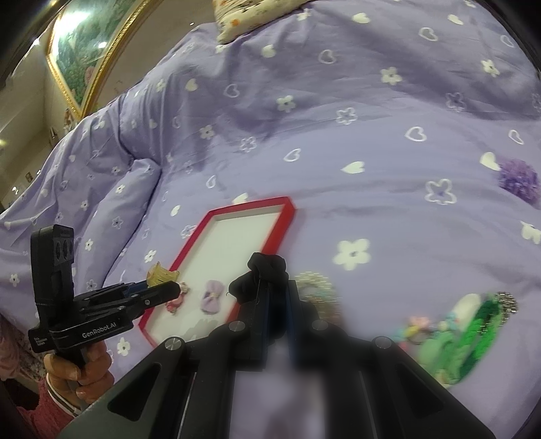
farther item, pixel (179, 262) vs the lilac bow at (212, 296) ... Pixel (179, 262)
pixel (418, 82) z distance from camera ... 0.25 meters
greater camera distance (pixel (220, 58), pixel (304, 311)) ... Pixel (220, 58)
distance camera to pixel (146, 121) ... 0.56 meters
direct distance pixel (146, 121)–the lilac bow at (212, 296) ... 0.68 meters
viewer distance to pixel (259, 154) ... 0.46 meters
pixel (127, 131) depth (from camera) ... 0.64 meters
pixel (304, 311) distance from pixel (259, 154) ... 0.43 meters
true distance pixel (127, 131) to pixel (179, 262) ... 0.70 meters
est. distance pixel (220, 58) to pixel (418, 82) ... 0.46 meters
